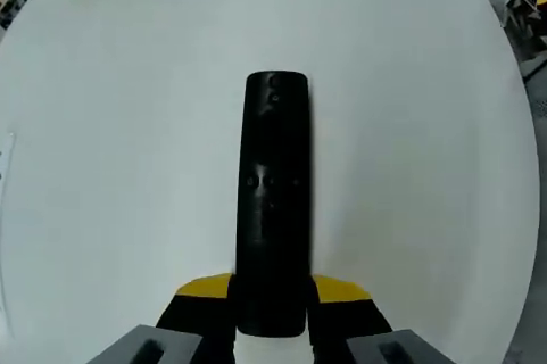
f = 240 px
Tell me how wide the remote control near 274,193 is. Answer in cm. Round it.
4 centimeters.
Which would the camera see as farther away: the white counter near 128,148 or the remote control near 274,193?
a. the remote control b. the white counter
b
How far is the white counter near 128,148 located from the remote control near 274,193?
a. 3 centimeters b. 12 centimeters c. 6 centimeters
b
